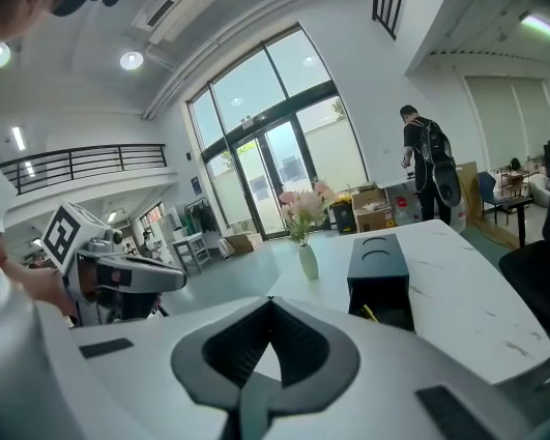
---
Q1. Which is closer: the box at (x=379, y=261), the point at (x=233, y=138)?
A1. Checking the box at (x=379, y=261) against the point at (x=233, y=138), the one with less depth is the box at (x=379, y=261).

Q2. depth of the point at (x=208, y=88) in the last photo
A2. The range from the camera to the point at (x=208, y=88) in the last photo is 3.19 metres.

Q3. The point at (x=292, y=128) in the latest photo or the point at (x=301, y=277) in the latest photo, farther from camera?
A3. Of the point at (x=292, y=128) in the latest photo and the point at (x=301, y=277) in the latest photo, the camera is farther from the point at (x=292, y=128) in the latest photo.

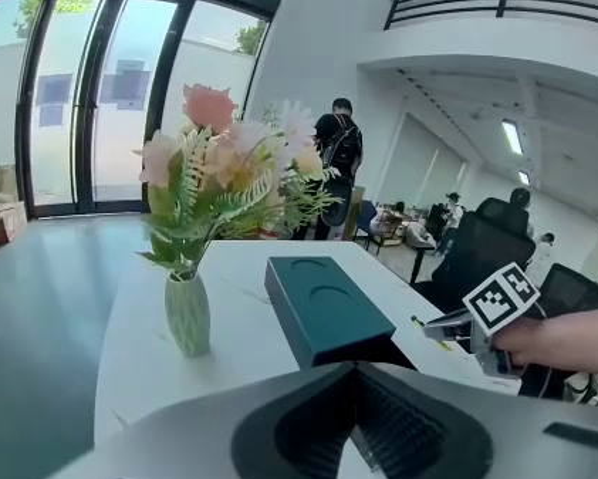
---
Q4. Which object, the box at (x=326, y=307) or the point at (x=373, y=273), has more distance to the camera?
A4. Given the box at (x=326, y=307) and the point at (x=373, y=273), the farther one from the lens is the point at (x=373, y=273).

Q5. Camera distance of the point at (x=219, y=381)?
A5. Measured from the camera, the point at (x=219, y=381) is 0.25 metres away.

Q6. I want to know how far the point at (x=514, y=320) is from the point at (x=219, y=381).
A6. The point at (x=219, y=381) lies at a distance from the point at (x=514, y=320) of about 0.41 metres.

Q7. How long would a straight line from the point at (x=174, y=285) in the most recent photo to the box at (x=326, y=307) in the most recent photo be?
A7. The distance of the point at (x=174, y=285) in the most recent photo from the box at (x=326, y=307) in the most recent photo is about 0.21 metres.

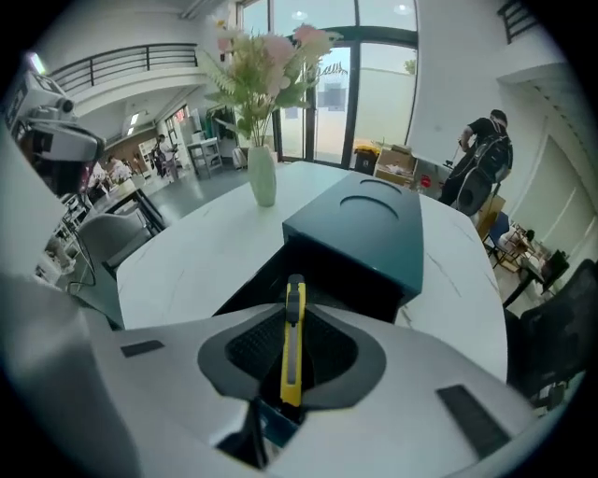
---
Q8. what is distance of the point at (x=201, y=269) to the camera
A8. The depth at the point at (x=201, y=269) is 0.19 metres.

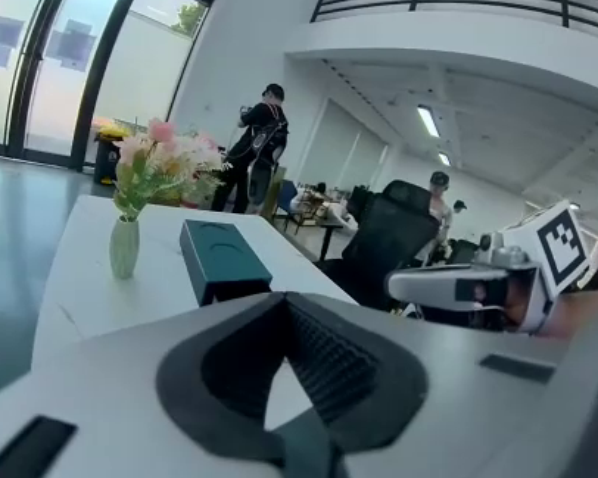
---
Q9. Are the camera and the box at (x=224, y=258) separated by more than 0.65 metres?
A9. nope

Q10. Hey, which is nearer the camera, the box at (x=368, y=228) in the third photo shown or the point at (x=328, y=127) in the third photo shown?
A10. Comparing how far the box at (x=368, y=228) in the third photo shown and the point at (x=328, y=127) in the third photo shown are from the camera, the nearer is the box at (x=368, y=228) in the third photo shown.

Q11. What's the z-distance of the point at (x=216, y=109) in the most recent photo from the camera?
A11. The camera sees the point at (x=216, y=109) in the most recent photo at a depth of 2.37 metres.

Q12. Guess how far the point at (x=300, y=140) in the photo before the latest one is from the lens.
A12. The photo places the point at (x=300, y=140) in the photo before the latest one at a depth of 2.63 metres.

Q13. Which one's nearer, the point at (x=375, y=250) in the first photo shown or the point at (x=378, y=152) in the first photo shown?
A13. Between the point at (x=375, y=250) in the first photo shown and the point at (x=378, y=152) in the first photo shown, the one more in the foreground is the point at (x=375, y=250) in the first photo shown.

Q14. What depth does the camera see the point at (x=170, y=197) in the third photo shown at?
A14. The camera sees the point at (x=170, y=197) in the third photo shown at a depth of 2.25 metres.

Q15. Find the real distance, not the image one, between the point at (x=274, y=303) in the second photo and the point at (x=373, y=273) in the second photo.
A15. Measured point to point, the point at (x=274, y=303) in the second photo and the point at (x=373, y=273) in the second photo are 0.34 metres apart.

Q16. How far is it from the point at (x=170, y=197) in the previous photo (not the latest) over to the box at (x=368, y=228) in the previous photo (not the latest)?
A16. The actual distance between the point at (x=170, y=197) in the previous photo (not the latest) and the box at (x=368, y=228) in the previous photo (not the latest) is close to 3.47 metres.

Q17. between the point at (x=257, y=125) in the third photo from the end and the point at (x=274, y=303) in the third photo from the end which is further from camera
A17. Comparing the point at (x=274, y=303) in the third photo from the end and the point at (x=257, y=125) in the third photo from the end, the more distant object is the point at (x=274, y=303) in the third photo from the end.

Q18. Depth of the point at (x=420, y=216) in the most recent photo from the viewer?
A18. The distance between the lens and the point at (x=420, y=216) in the most recent photo is 1.33 metres.

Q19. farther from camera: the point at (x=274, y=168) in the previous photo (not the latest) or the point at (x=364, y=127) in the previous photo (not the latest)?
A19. Between the point at (x=274, y=168) in the previous photo (not the latest) and the point at (x=364, y=127) in the previous photo (not the latest), the one lying at greater depth is the point at (x=364, y=127) in the previous photo (not the latest).

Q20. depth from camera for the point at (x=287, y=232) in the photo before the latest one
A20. The depth of the point at (x=287, y=232) in the photo before the latest one is 0.16 metres.

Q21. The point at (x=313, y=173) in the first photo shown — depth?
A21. Judging by eye, the point at (x=313, y=173) in the first photo shown is 2.96 metres from the camera.

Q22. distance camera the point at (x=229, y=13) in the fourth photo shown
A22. Relative to the camera, the point at (x=229, y=13) in the fourth photo shown sits at a depth of 1.71 metres.

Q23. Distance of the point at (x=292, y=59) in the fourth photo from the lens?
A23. In camera coordinates, the point at (x=292, y=59) in the fourth photo has a depth of 2.56 metres.

